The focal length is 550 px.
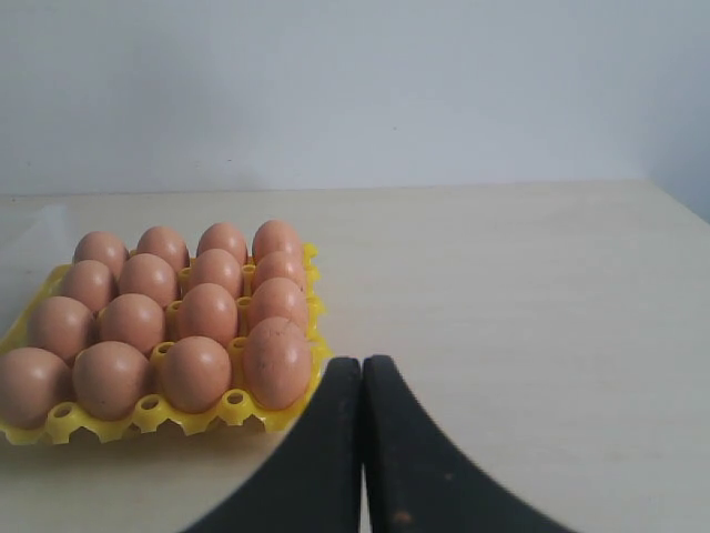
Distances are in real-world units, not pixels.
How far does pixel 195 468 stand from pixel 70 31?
1.662 feet

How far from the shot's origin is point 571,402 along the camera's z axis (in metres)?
0.384

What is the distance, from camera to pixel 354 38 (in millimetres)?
616

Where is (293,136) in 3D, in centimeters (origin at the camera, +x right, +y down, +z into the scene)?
(-7.4, -13.5, 67.5)

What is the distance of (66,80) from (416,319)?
49.0 centimetres

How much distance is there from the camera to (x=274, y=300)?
37.0 cm

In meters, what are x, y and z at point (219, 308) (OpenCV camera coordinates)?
(-0.091, 0.042, 0.369)

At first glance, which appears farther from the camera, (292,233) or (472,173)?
(472,173)

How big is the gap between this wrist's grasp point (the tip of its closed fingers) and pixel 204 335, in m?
0.261

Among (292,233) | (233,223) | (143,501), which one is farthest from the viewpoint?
(233,223)

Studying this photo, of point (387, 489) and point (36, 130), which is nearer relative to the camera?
point (387, 489)

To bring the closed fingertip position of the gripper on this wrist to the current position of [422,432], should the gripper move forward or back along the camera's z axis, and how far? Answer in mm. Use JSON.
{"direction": "back", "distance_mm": 35}

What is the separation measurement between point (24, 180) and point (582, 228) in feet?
2.231

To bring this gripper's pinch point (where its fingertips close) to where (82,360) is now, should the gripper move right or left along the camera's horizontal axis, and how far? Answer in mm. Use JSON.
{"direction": "left", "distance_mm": 160}

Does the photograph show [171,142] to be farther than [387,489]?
Yes

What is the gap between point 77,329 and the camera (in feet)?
1.191

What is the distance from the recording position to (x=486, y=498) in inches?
2.65

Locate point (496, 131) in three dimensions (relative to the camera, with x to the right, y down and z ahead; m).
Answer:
(0.176, -0.140, 0.677)

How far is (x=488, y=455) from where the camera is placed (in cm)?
34.5

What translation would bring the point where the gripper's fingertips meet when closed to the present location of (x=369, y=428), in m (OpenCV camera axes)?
(0.001, -0.002, -0.025)

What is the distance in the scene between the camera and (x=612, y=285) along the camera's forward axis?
0.513 m

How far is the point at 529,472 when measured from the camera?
1.096 feet

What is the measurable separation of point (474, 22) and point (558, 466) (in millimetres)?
469

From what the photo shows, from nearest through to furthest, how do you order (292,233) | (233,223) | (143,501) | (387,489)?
1. (387,489)
2. (143,501)
3. (292,233)
4. (233,223)

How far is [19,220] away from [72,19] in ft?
0.790

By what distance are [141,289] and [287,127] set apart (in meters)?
0.331

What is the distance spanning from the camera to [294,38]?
0.615 meters
